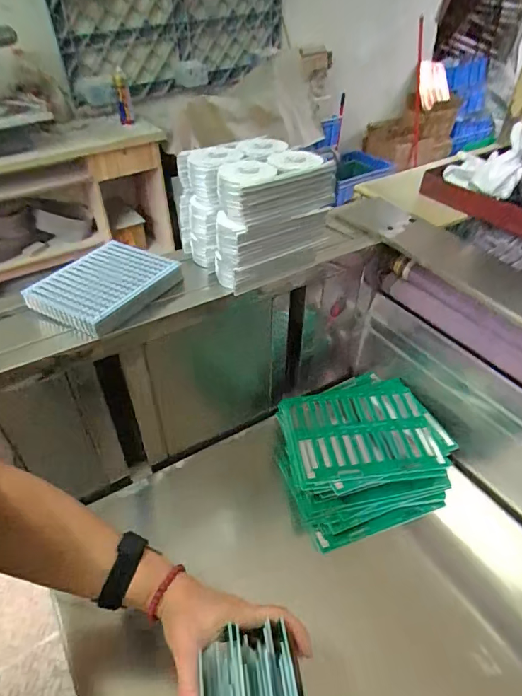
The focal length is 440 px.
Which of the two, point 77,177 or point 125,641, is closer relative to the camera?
point 125,641

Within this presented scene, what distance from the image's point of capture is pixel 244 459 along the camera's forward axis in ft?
2.74

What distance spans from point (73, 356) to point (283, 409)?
1.113ft

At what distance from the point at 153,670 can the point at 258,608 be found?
394mm

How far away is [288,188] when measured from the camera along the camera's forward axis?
19.42 inches

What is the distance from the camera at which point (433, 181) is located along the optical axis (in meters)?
0.79

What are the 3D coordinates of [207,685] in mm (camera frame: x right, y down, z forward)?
(-44, 279, 360)

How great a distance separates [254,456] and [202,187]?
20.11 inches

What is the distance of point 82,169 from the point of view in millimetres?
2165

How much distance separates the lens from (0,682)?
1.05 meters

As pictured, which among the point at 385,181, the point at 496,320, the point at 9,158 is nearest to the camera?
the point at 496,320

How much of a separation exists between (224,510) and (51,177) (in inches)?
80.16

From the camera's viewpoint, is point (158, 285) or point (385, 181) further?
point (385, 181)

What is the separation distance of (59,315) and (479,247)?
2.397 ft

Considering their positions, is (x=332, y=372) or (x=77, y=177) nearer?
(x=332, y=372)

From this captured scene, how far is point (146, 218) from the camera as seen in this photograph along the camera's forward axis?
2620 mm

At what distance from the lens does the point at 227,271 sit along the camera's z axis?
1.806 ft

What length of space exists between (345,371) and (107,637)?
1.974ft

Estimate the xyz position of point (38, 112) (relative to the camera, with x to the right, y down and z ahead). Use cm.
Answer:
(-103.9, -109.8, 203.2)

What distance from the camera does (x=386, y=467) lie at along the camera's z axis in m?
0.61

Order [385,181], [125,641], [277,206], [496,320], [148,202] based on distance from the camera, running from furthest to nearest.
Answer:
[148,202], [385,181], [125,641], [496,320], [277,206]

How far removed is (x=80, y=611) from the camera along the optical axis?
2.261 ft

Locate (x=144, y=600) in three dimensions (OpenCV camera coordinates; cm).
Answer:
(-11.0, 23.9, 41.1)
